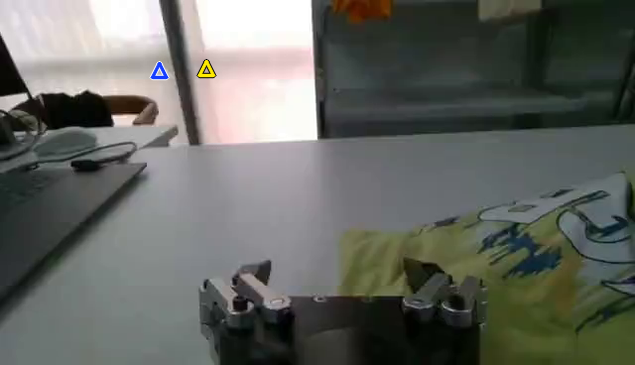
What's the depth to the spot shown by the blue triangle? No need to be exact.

1.7 m.

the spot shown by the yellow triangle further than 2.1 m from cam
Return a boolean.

False

